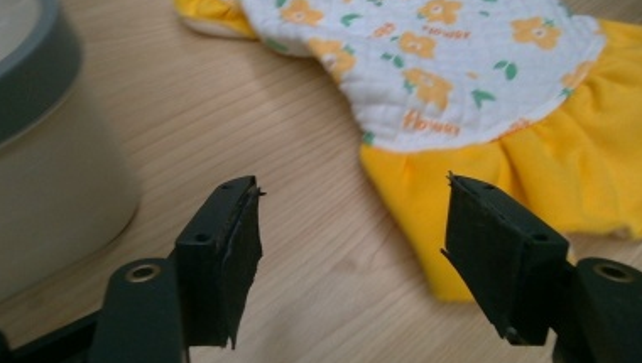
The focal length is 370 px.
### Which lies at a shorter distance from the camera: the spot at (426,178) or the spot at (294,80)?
the spot at (426,178)

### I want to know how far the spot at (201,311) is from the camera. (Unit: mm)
72 millimeters

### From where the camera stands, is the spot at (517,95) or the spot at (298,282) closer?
the spot at (298,282)

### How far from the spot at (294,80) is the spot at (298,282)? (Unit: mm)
126 millimeters

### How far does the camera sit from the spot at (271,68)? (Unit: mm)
229 millimeters

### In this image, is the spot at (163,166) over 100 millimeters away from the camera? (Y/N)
Y

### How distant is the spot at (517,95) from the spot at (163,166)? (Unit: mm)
197 millimeters

